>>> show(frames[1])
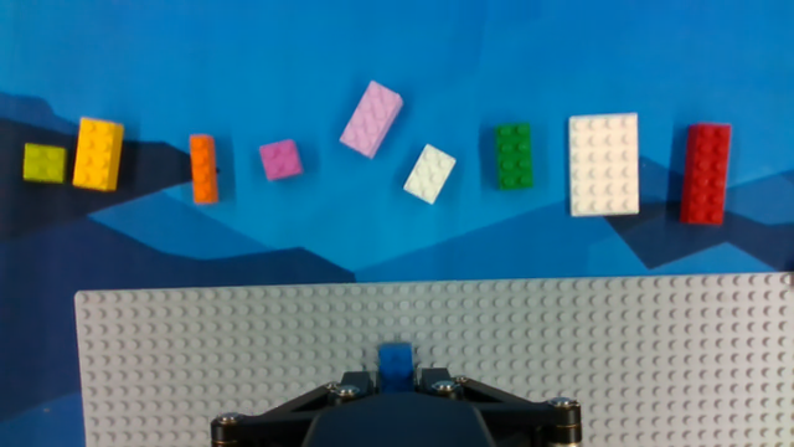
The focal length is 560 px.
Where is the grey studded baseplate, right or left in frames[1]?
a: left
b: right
b
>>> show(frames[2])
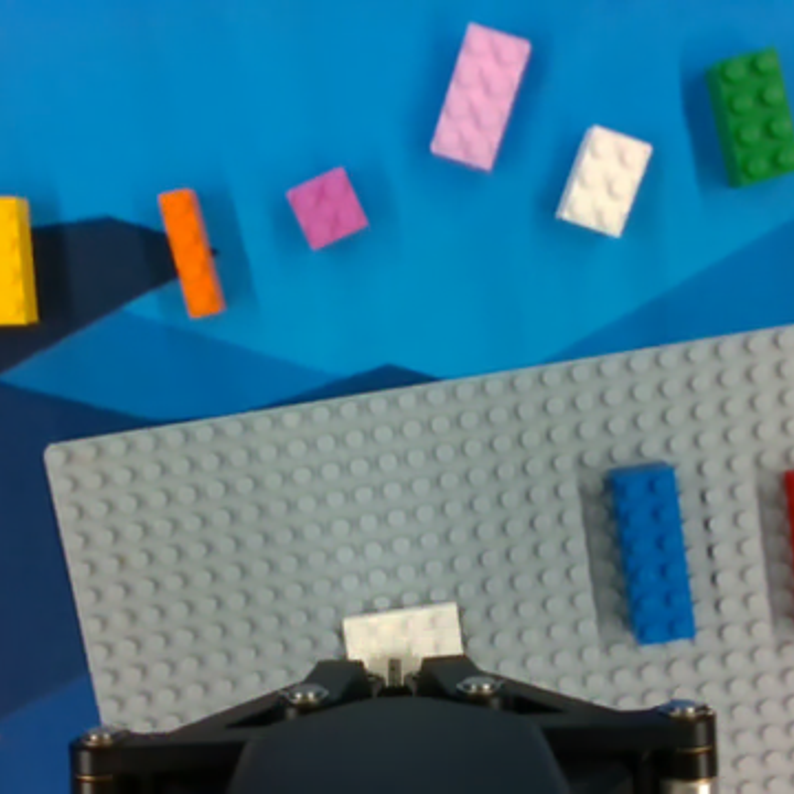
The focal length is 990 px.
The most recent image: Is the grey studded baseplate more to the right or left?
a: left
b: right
a
